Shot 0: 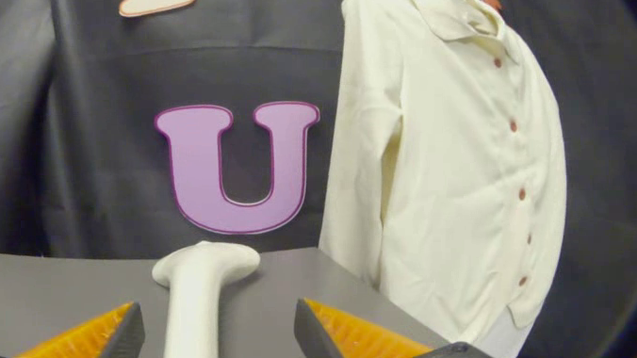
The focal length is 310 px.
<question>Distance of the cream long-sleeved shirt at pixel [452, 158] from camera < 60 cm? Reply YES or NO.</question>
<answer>YES</answer>
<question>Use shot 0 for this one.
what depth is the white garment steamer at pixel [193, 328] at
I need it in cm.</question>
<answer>15 cm</answer>
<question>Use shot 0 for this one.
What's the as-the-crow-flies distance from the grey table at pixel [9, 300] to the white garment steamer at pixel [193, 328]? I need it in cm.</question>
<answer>23 cm</answer>
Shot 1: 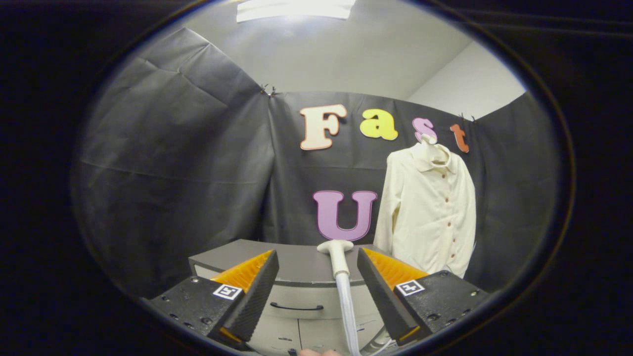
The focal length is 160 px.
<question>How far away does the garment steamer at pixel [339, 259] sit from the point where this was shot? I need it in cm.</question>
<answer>33 cm</answer>
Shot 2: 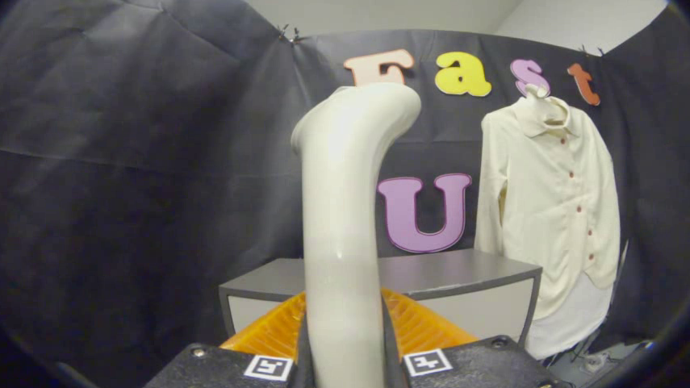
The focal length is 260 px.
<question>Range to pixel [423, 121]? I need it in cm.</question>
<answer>87 cm</answer>
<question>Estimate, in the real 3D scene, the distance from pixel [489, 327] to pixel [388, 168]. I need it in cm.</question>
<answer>66 cm</answer>
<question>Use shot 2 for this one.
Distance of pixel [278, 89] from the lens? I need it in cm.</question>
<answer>81 cm</answer>
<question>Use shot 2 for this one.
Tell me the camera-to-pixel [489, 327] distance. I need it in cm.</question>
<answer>33 cm</answer>
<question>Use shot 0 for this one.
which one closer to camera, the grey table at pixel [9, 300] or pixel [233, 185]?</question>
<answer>the grey table at pixel [9, 300]</answer>
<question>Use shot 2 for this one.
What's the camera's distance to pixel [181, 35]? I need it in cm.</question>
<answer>41 cm</answer>
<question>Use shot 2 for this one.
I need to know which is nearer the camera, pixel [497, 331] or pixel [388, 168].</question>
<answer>pixel [497, 331]</answer>
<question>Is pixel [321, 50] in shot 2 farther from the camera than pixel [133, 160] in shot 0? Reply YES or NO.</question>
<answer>YES</answer>
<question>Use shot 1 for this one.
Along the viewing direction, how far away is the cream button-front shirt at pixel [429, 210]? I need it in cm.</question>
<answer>44 cm</answer>
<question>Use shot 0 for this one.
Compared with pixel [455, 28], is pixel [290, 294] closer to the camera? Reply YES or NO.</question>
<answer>YES</answer>
